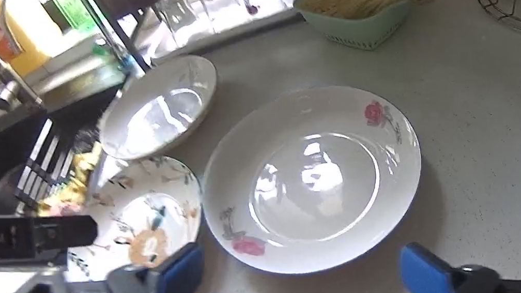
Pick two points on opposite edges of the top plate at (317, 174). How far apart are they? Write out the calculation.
Actual size: about 20.0 cm
Edges: (212, 232), (412, 128)
Apparent size = sqrt((412 - 212)^2 + (232 - 128)^2) = 225 px
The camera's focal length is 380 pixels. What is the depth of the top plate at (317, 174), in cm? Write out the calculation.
Depth = focal length * actual size / apparent size = 380 * 20.0 / 225 = 33.8 cm
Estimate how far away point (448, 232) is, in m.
0.297
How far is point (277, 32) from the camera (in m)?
0.553
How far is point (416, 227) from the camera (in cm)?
30.8
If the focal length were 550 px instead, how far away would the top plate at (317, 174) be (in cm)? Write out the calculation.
Depth = focal length * actual size / apparent size = 550 * 20.0 / 225 = 48.9 cm
